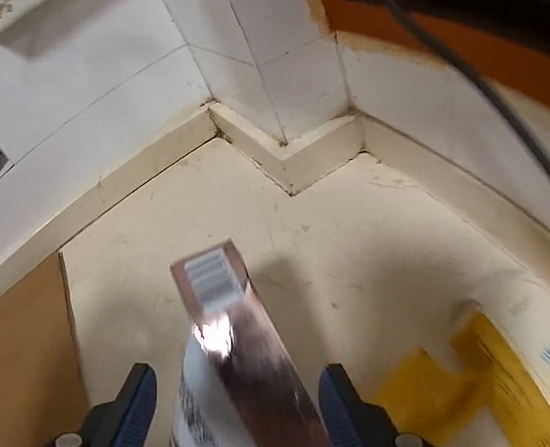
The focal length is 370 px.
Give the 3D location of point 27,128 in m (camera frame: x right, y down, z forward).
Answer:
(-0.261, -0.113, 0.323)

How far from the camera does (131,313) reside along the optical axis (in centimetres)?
29.1

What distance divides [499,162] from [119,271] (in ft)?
1.095

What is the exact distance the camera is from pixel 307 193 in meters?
0.326

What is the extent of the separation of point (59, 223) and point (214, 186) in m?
0.197

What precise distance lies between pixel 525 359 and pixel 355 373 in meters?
0.105

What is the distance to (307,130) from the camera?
1.069ft

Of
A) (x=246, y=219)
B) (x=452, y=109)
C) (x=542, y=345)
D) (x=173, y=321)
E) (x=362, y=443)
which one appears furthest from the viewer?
(x=246, y=219)

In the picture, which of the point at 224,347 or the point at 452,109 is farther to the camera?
the point at 452,109

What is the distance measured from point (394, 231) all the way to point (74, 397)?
0.948 ft

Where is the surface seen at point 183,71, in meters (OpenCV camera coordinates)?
(-0.101, -0.179, 0.391)

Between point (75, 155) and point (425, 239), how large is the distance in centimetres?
36.7

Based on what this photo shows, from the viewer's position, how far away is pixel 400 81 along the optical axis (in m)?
0.248

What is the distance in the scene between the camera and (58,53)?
301 millimetres

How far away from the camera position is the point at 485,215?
0.789ft

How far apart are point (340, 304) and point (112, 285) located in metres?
0.213

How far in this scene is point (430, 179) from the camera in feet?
0.923

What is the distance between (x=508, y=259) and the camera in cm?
22.8

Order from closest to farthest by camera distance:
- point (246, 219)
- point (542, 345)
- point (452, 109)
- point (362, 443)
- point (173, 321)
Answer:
point (362, 443)
point (542, 345)
point (452, 109)
point (173, 321)
point (246, 219)

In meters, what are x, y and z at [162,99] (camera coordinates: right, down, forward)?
(-0.126, -0.148, 0.395)

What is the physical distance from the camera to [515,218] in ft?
0.701

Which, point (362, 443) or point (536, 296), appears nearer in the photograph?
point (362, 443)

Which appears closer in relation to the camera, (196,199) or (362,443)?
(362,443)
